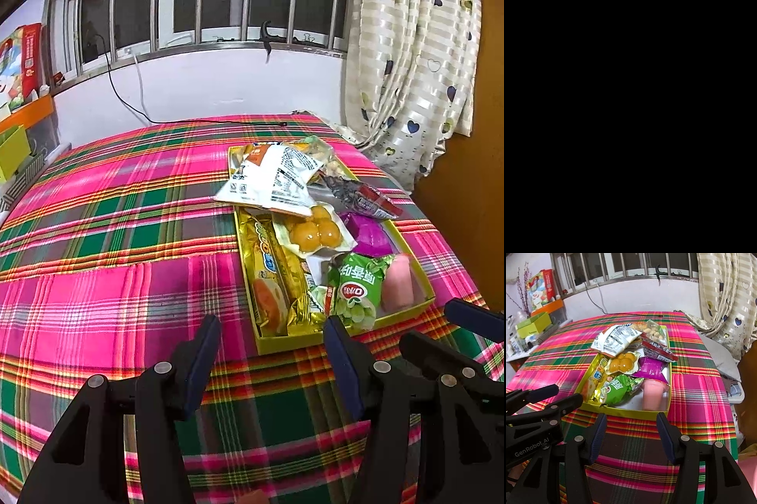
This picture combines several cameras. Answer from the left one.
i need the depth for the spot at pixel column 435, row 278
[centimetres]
The camera is 20.8 centimetres from the spot at pixel column 435, row 278.
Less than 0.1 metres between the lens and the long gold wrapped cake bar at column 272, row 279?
No.
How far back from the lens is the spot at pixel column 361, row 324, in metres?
0.143 metres or so.
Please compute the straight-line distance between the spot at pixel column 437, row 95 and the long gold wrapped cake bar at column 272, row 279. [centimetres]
I'd say 91.5 centimetres.
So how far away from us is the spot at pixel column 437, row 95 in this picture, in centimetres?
50.4 centimetres from the camera.
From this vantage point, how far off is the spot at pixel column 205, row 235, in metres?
Approximately 0.252 metres.
